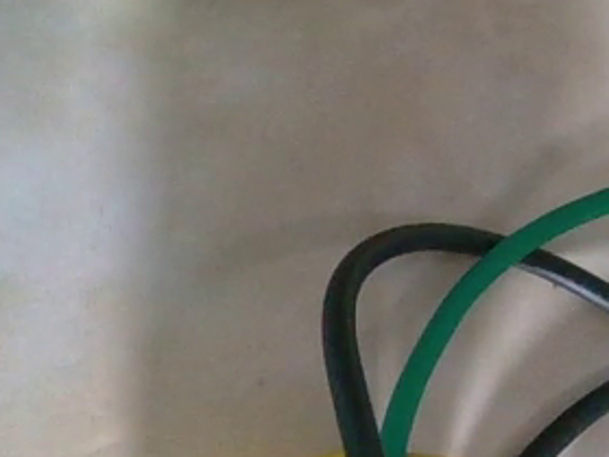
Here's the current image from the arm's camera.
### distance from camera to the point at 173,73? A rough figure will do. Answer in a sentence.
The depth is 10 cm.

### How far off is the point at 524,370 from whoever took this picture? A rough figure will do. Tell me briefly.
Around 10 cm.

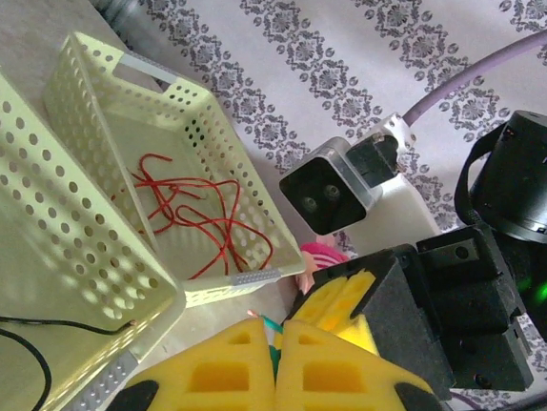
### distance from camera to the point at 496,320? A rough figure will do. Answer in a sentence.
The depth is 15 cm.

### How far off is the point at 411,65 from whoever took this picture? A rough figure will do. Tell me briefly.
Around 56 cm.

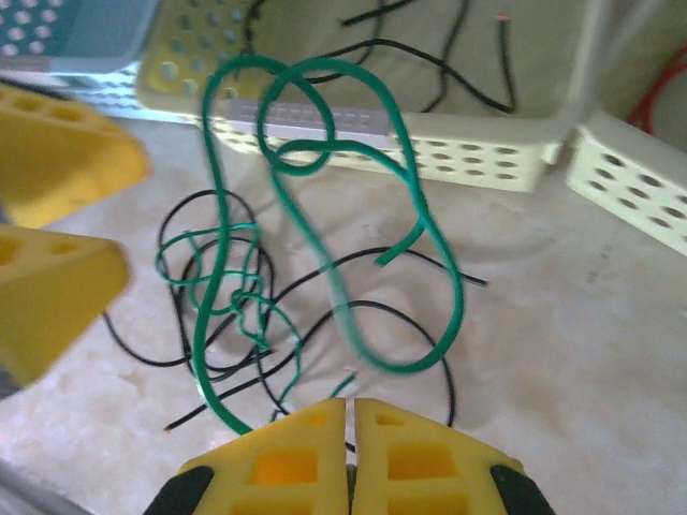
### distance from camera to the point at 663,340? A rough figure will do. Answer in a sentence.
The depth is 19 cm.

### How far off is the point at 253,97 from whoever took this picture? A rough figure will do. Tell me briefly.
Around 29 cm.

